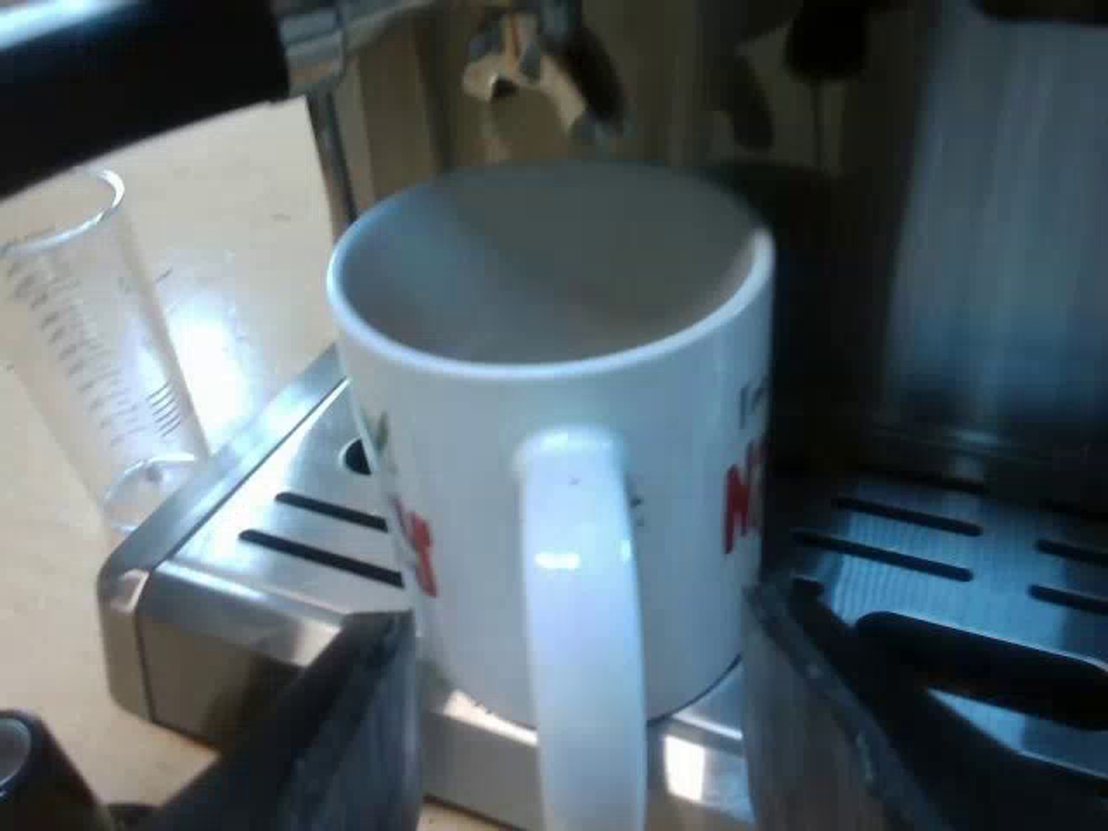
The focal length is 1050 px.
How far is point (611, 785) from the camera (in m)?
0.160
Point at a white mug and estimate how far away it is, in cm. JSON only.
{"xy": [556, 324], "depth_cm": 24.0}
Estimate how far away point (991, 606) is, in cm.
24.1
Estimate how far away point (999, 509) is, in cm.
26.4
